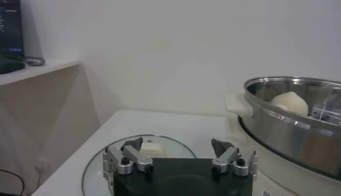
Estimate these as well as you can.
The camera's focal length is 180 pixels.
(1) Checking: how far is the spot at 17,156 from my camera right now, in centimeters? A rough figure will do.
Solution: 100 centimeters
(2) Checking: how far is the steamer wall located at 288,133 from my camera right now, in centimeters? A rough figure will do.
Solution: 24 centimeters
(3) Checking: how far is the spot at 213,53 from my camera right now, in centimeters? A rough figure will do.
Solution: 65 centimeters
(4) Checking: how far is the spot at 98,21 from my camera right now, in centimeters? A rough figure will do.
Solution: 67 centimeters
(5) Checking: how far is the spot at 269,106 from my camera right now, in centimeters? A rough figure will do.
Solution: 26 centimeters
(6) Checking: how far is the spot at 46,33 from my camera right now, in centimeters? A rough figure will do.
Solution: 72 centimeters
